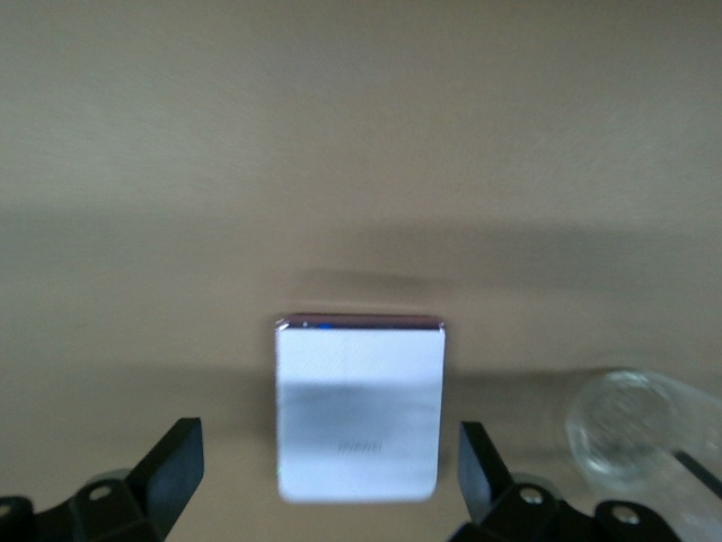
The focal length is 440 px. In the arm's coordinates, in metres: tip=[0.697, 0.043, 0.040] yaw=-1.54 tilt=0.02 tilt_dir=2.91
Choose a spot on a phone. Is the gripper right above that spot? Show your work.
Phone: at (359, 377)
Going straight down, the gripper lands at: (339, 392)
Error right in the picture ≈ 0.008 m
Error up in the picture ≈ 0.008 m
Picture right, in the arm's axes = (cos(yaw), sin(yaw)) = (cos(-1.54), sin(-1.54)) = (0.031, -1.000)
Picture up, in the arm's axes = (-sin(yaw), cos(yaw)) = (1.000, 0.031)
Move = error right * picture right + error up * picture up = 0.008 * (0.031, -1.000) + 0.008 * (1.000, 0.031) = (0.008, -0.008) m
New position = tip + move = (0.697, 0.043) + (0.008, -0.008) = (0.705, 0.035) m
Length of the move = sqrt(0.008^2 + (-0.008)^2) = 0.011 m
Lined up (within 0.02 m)? 0.011 < 0.02, so yes
